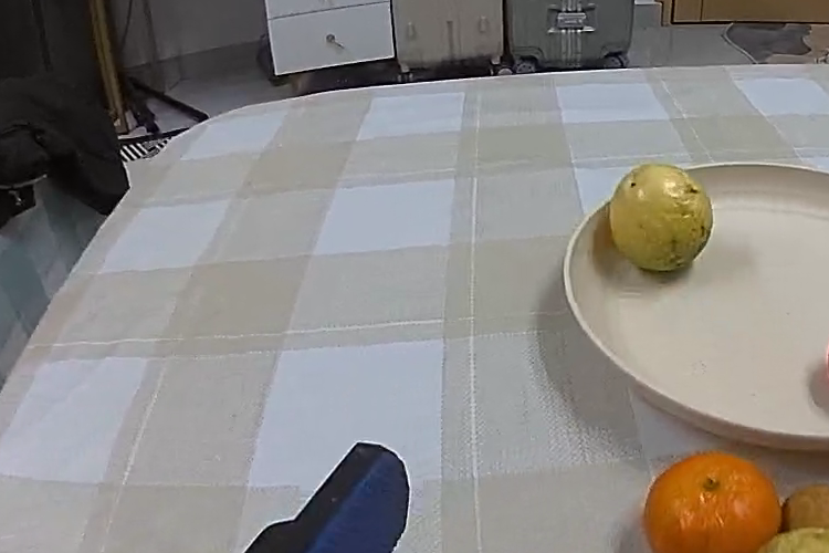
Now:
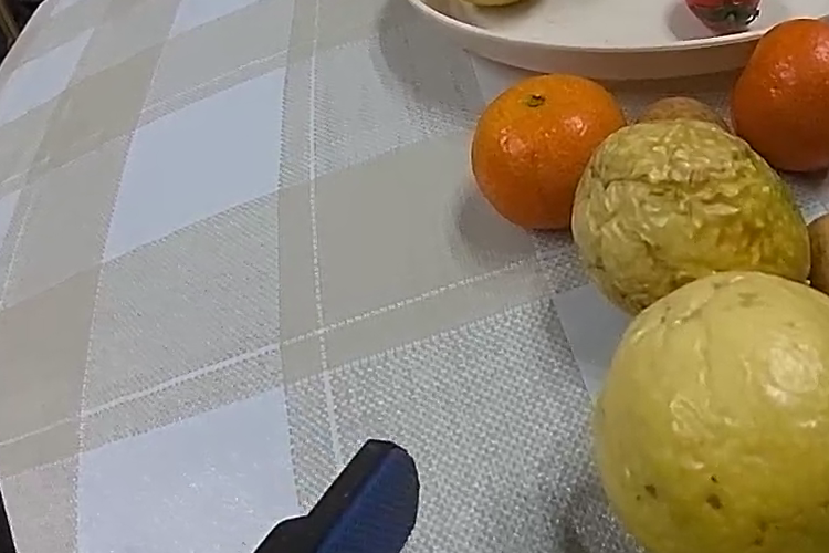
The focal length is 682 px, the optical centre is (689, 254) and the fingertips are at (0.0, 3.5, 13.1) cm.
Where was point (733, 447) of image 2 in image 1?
out of view
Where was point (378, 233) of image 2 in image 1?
[541, 549]
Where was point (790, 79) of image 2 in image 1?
out of view
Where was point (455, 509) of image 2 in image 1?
out of view
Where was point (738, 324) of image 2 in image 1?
out of view
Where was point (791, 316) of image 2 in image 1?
out of view
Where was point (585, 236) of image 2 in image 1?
out of view
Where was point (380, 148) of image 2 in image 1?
[539, 456]
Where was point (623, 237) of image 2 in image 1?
out of view
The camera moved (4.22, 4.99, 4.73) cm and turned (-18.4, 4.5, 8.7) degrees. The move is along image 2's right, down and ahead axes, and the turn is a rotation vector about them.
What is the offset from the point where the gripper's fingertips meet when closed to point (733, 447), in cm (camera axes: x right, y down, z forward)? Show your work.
Match in image 1: out of view, so can't triangulate
Depth ≈ 11.0 cm
Right of the camera = (x - centre x) × depth / focal length = (733 - 689) × 11.0 / 682 = 0.7 cm
Down from the camera = (y - centre y) × depth / focal length = (447 - 254) × 11.0 / 682 = 3.1 cm
From the fingertips = (right, down, depth) - fingertips = (0.7, 3.1, 11.0) - (0.0, 3.5, 13.1) = (0.7, -0.4, -2.1) cm
Would the fingertips close on that exact spot? yes
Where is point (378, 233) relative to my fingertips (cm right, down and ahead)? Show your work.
Match in image 1: (541, 549)
Lens distortion: too large to triangulate
Depth ≈ 22.0 cm
Right of the camera ≈ -10.8 cm
Down from the camera ≈ -0.7 cm
From the fingertips = (right, down, depth) - fingertips = (-10.8, -0.7, 22.0) - (0.0, 3.5, 13.1) = (-10.8, -4.2, 8.9) cm
Would the fingertips close on that exact spot? no
